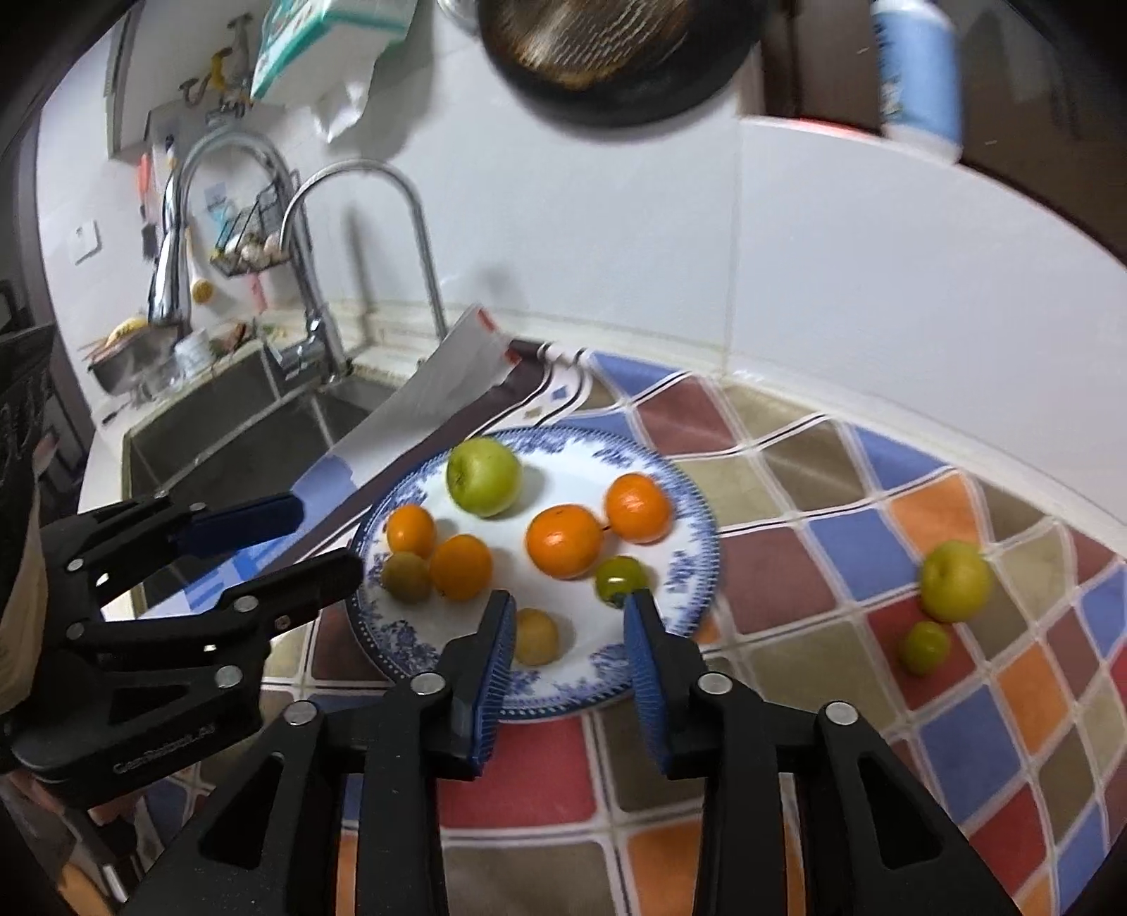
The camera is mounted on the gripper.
Where the apple near (x=483, y=472) currently is, that's where the blue-patterned plate near (x=569, y=466) should go; what's the move in the camera's left/right, up/down and forward/back directions? [inches]
2.0 to the left, 0.2 down, 2.1 back
Does the small fruit near (x=565, y=535) stay within the width that fits between gripper fingers opened to 4 inches? (yes/no)
yes
Is the apple narrow enough to be grasped by fingers that can open only to 0.79 inches? (yes/no)
no
